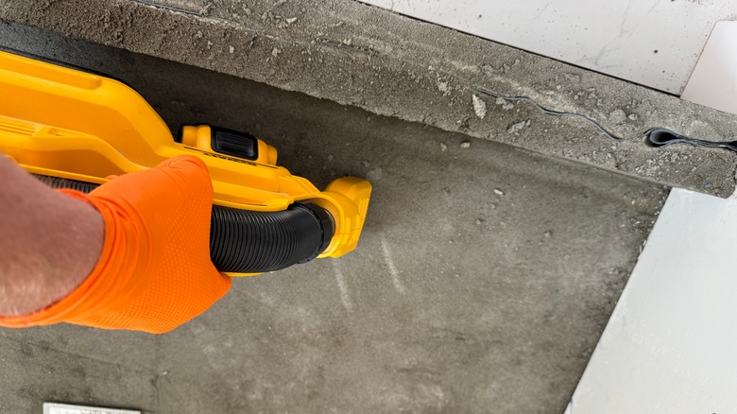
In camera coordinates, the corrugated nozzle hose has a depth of 20.1 inches.
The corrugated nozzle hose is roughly 2.1 inches across.
